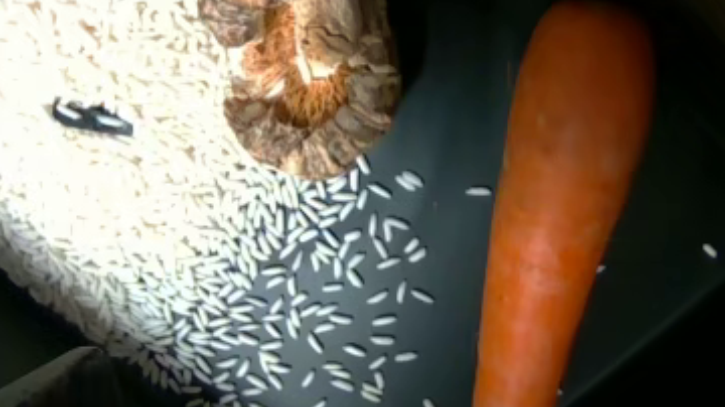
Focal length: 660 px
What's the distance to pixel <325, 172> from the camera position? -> Pixel <325, 172> sits about 16.2 centimeters away.
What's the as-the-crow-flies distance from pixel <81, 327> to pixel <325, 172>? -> roughly 9.8 centimeters
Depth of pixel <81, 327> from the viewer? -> Roughly 20.7 centimeters.
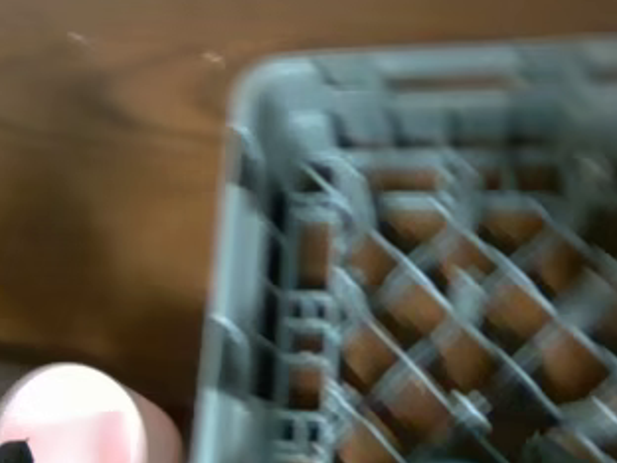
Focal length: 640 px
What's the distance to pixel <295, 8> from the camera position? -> Pixel <295, 8> sits about 44.6 centimeters away.
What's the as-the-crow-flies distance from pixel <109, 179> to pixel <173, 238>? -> roughly 6.6 centimeters
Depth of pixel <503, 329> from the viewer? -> Roughly 34.8 centimeters.
